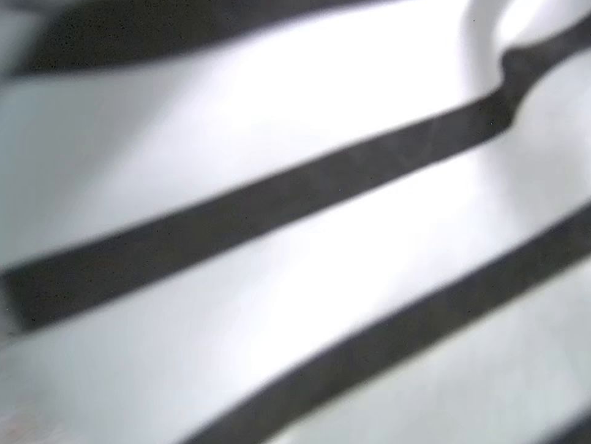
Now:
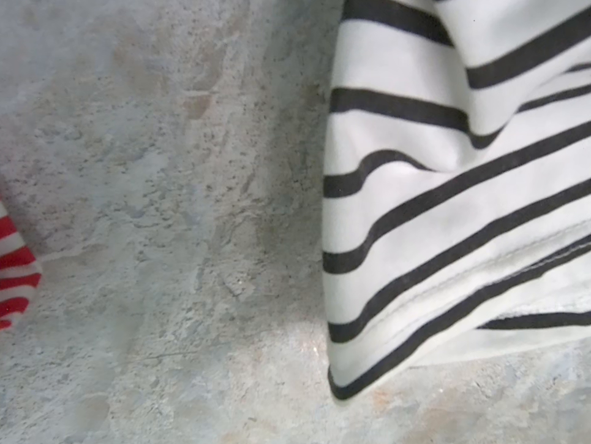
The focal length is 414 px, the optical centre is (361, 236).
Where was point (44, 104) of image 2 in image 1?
[13, 429]
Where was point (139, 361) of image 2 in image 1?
out of view
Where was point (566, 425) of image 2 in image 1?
out of view
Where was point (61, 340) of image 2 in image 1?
out of view
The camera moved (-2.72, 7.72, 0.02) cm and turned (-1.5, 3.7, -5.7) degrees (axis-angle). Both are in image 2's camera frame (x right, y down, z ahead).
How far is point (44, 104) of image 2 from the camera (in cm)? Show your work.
Match in image 1: (13, 429)
Lens distortion: small, but non-square pixels can throw off triangulation
Estimated depth ≈ 12.1 cm
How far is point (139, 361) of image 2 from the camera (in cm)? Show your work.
Match in image 1: out of view, so can't triangulate
Estimated depth ≈ 14.6 cm
